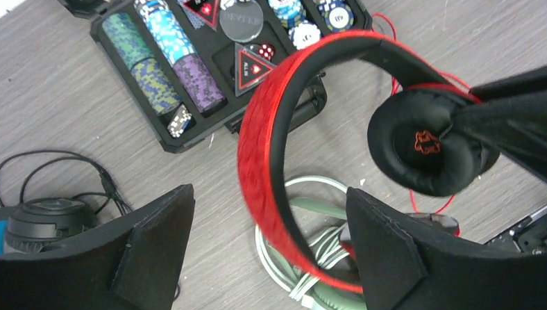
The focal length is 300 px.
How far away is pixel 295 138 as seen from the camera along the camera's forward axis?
463 millimetres

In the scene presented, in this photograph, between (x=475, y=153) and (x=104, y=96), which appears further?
(x=104, y=96)

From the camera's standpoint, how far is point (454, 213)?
473 mm

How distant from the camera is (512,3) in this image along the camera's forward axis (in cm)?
45.1

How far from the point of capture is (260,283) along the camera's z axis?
47.8 cm

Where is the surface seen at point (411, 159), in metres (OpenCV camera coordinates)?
(0.110, 0.004, 0.238)

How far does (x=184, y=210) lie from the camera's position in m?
0.135

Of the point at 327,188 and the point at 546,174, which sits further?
the point at 327,188

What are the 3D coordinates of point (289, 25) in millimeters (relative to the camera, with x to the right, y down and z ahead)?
(22, -175, 404)

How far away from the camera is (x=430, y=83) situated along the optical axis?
0.723 feet

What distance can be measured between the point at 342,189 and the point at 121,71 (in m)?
0.348

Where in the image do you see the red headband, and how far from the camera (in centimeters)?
(261, 158), 15.2 centimeters

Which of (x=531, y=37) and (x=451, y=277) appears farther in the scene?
(x=531, y=37)

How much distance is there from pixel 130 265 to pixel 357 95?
1.400 feet

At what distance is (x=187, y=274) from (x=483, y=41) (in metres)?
0.588

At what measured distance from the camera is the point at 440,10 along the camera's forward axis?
451 mm

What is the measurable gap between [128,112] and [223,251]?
0.261m

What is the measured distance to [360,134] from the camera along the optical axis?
0.464 metres
